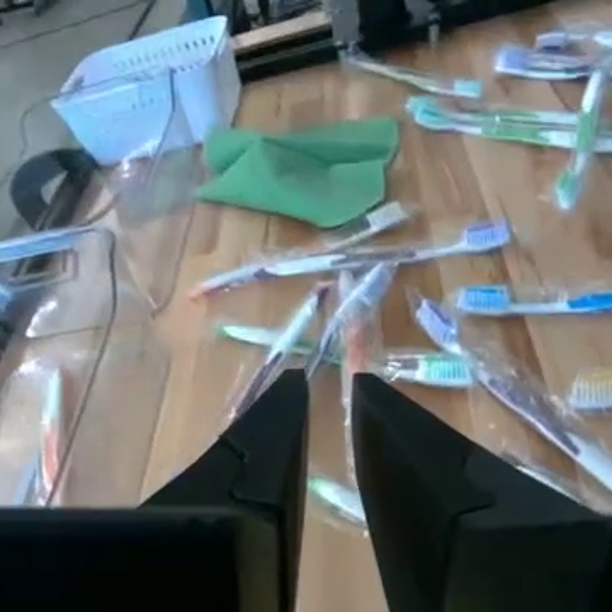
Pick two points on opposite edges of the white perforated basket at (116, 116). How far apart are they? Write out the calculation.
Physical span ≈ 20.5 cm
Edges: (64, 121), (237, 70)
Span in the image = √((237 - 64)² + (121 - 70)²) = 180 px
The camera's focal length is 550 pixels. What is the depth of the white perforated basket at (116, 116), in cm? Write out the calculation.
Depth = focal length · physical span / span in the image = 550 · 20.5 / 180 = 62.6 cm
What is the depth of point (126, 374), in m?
0.41
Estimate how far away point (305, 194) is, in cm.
46.7
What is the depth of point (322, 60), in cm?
68.4
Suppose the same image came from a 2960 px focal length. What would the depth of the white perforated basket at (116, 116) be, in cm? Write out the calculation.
Depth = focal length · physical span / span in the image = 2960 · 20.5 / 180 = 337.1 cm
